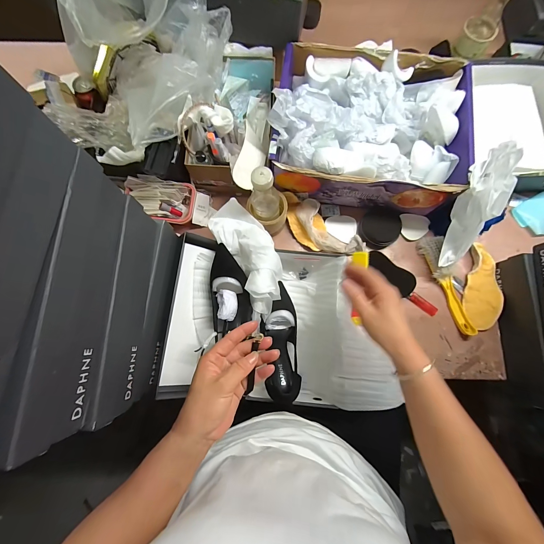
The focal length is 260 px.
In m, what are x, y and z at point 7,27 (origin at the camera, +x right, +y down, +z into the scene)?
(-1.351, -1.249, 1.332)

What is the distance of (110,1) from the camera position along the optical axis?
1.622 ft

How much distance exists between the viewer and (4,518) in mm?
1083

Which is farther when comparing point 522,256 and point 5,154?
point 522,256

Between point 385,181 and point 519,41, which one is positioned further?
point 519,41

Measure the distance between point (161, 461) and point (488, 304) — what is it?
2.257ft

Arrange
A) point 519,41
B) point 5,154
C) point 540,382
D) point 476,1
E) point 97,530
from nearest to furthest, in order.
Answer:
point 5,154 < point 97,530 < point 540,382 < point 476,1 < point 519,41

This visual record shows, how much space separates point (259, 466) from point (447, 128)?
71.2cm

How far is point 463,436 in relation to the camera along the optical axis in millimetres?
289

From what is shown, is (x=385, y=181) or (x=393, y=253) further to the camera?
(x=393, y=253)

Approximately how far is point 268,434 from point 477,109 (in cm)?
96.0

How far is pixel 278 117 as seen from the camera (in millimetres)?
485

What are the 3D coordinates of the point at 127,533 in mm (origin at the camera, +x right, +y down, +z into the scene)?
(-139, 251, 251)

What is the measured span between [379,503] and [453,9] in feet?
3.476

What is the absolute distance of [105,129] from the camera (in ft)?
1.814

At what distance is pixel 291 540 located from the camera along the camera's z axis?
0.676ft

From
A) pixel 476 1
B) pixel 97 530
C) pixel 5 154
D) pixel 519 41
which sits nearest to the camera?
pixel 5 154

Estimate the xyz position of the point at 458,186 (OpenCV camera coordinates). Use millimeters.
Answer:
(361, -166, 506)

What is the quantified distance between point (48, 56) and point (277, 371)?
117.0 cm

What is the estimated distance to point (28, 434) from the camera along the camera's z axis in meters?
0.225

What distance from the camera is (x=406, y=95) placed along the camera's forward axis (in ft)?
2.019

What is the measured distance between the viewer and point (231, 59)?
24.52 inches

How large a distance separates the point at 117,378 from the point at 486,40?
1077 millimetres
